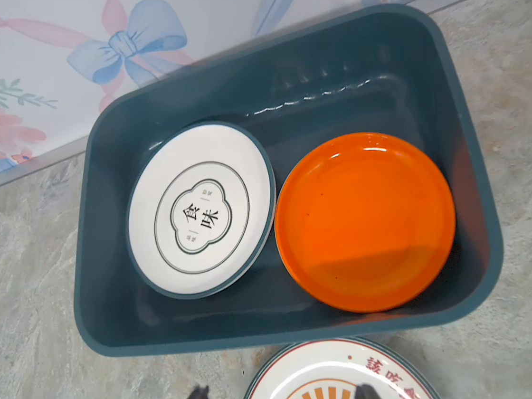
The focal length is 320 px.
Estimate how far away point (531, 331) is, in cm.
24.6
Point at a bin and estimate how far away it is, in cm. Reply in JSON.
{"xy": [94, 244], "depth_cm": 32.2}
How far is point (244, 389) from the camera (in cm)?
30.5
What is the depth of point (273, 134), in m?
0.35
